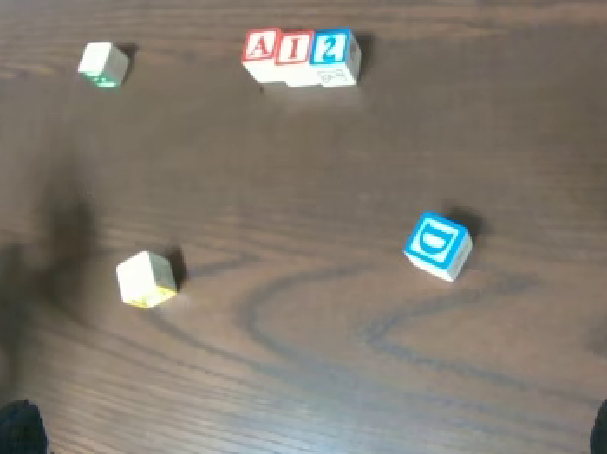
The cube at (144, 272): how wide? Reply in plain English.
The cube at (144, 272): about 4.0 cm.
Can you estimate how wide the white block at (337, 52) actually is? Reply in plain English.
Around 3.7 cm, I'd say.
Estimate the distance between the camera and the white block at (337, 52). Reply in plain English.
Close to 41.2 cm.
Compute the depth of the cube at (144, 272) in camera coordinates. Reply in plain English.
Estimated at 42.0 cm.
